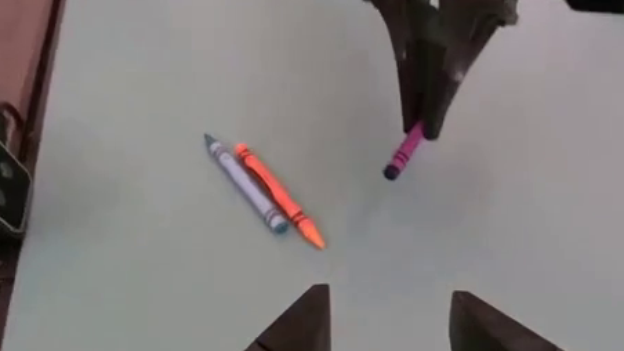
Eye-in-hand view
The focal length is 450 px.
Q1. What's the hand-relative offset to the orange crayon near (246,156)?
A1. 0.079 m left, 0.002 m up and 0.191 m forward.

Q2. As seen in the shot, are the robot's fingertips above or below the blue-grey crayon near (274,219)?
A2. Below.

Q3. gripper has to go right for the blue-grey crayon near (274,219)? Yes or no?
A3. No.

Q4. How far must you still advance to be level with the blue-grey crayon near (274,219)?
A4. Approximately 0.155 m.

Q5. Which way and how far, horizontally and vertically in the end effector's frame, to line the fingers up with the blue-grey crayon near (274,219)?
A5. 0.057 m left and 0.028 m down.

